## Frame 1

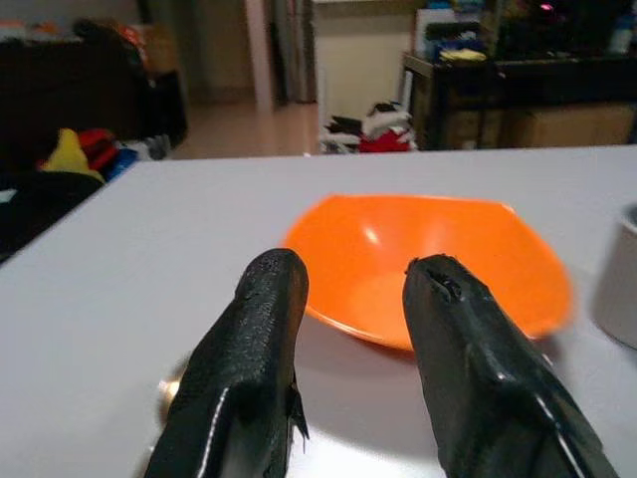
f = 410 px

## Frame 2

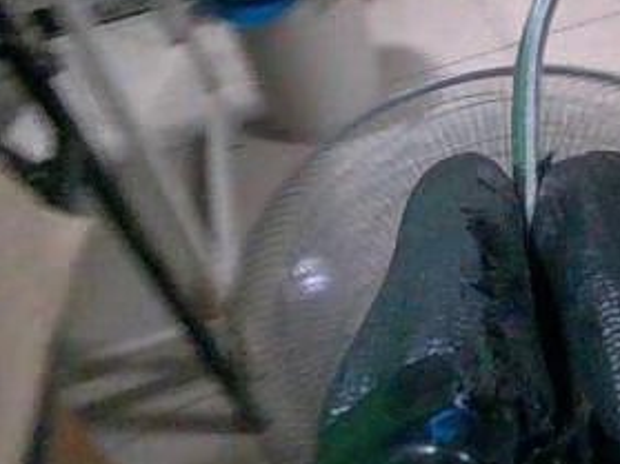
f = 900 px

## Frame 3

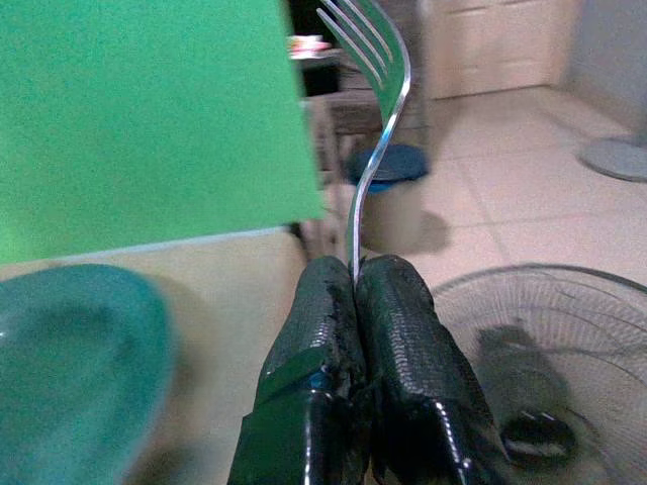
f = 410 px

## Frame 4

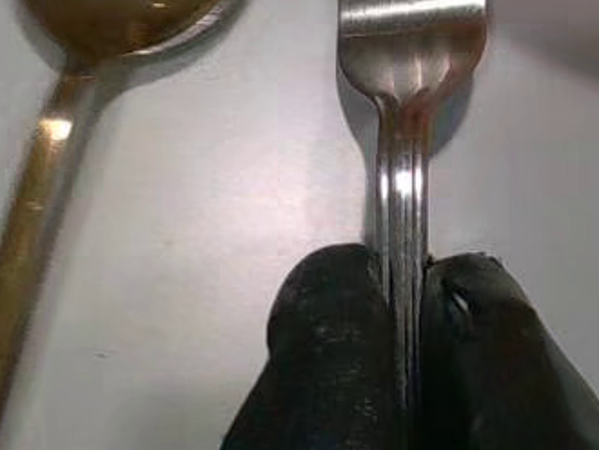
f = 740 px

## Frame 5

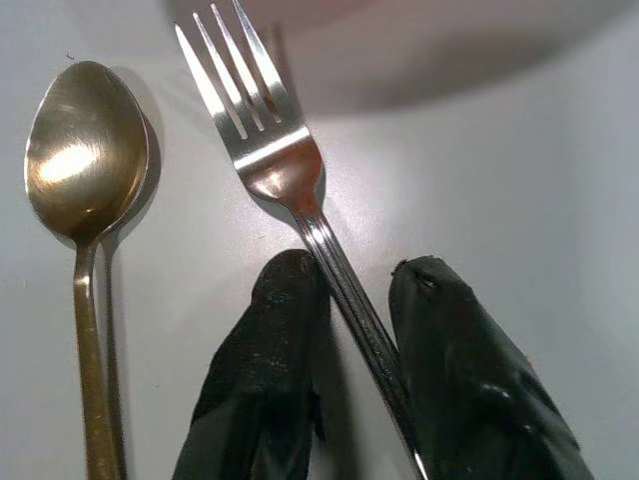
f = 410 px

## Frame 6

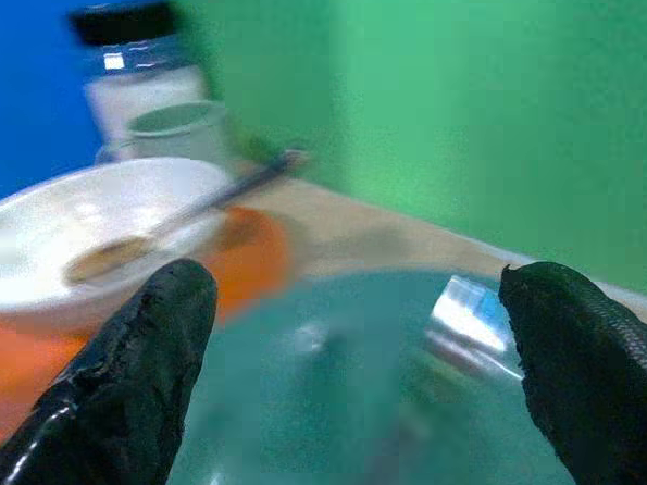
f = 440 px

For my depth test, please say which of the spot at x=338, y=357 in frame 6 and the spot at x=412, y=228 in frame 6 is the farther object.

The spot at x=412, y=228 in frame 6

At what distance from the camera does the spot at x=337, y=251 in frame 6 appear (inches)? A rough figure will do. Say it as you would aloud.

Twelve inches

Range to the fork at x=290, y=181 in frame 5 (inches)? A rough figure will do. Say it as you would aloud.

Four inches

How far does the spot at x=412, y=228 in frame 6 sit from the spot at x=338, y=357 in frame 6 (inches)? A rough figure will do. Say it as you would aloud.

Five inches

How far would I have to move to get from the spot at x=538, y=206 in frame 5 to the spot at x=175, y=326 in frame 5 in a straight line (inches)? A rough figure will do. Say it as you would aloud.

Four inches

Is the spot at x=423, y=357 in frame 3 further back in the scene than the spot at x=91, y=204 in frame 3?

No

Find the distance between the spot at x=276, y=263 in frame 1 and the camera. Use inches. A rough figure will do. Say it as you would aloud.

Three inches

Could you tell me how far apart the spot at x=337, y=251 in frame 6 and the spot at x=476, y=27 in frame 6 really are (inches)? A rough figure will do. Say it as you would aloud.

Six inches

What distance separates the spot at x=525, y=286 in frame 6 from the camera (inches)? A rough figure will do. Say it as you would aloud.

Four inches

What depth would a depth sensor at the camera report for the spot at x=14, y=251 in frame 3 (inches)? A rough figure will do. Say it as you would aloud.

Fourteen inches

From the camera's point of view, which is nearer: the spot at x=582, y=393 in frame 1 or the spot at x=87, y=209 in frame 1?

The spot at x=582, y=393 in frame 1

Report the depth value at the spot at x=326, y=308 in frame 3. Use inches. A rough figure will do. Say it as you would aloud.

Three inches

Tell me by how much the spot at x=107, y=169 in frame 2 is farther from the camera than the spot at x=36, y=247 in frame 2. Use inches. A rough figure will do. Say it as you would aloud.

Thirteen inches

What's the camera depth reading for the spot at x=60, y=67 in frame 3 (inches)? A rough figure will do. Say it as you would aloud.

Ten inches

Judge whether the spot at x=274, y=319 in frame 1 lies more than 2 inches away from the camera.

Yes

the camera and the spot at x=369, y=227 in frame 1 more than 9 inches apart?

Yes

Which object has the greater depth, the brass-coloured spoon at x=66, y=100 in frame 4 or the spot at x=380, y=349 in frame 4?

The brass-coloured spoon at x=66, y=100 in frame 4

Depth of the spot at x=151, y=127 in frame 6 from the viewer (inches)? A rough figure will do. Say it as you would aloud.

Fourteen inches

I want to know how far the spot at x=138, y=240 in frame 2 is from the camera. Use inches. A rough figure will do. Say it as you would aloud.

Thirty-four inches

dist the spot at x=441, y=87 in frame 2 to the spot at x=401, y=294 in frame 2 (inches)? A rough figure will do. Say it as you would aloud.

Twenty-one inches

